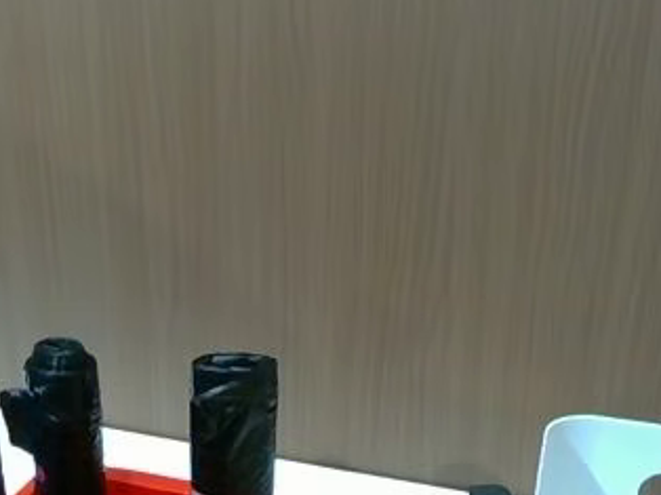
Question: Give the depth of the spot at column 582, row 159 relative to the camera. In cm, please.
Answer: Close to 53.3 centimeters.

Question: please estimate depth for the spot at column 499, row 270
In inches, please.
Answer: Roughly 22.3 inches.

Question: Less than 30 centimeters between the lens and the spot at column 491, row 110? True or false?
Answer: false

